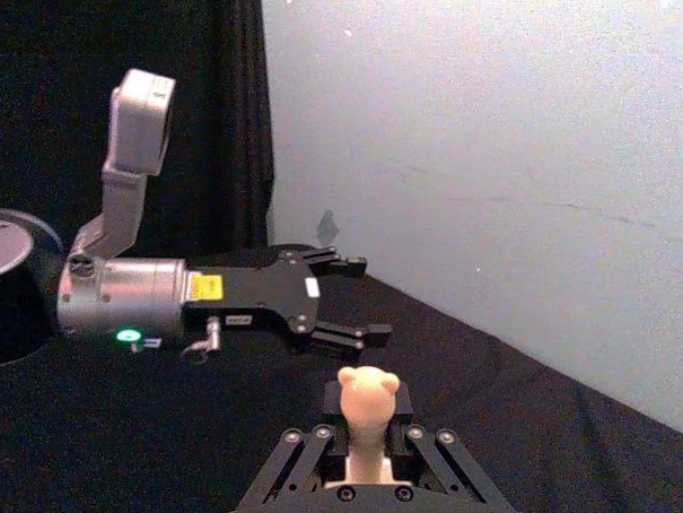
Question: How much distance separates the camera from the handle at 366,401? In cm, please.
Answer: 13.5

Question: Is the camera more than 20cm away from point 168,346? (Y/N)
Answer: Y

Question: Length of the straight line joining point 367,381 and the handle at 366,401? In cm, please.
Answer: 0.6

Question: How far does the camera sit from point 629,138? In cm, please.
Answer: 39.5

